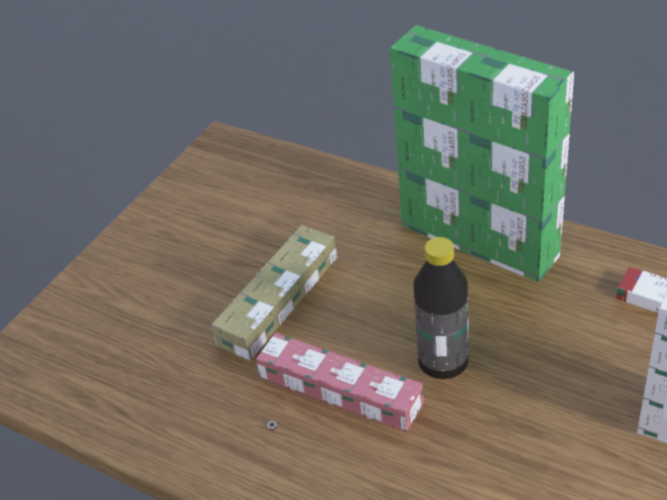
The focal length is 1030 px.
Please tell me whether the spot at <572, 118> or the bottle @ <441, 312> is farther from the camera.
the spot at <572, 118>
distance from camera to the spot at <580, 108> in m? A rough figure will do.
2.8 meters
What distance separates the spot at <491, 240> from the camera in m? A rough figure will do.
1.3 meters
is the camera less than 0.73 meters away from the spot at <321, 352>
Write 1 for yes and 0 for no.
0
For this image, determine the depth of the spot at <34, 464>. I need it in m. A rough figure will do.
2.1 meters
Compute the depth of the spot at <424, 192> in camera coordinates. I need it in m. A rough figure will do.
1.3 meters
